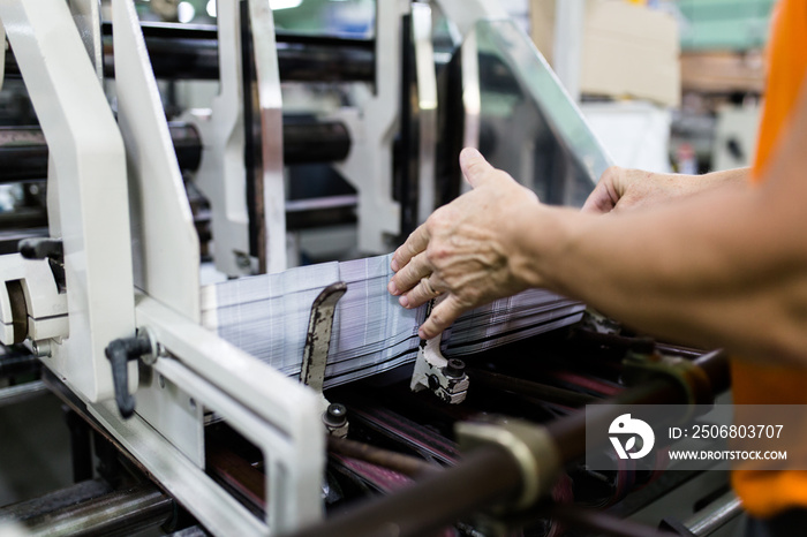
What's the range from the camera to the metal clamp @ 321,354? Answer in a sentence.
In this image, the depth of the metal clamp @ 321,354 is roughly 43.6 in.
depth of the black machine lever @ 119,368
Answer in a sentence.
In camera coordinates, the black machine lever @ 119,368 has a depth of 40.8 in.
Find the distance between the surface at 414,249 and the camera. Answer in a sentence.
The surface at 414,249 is at a depth of 44.2 in.
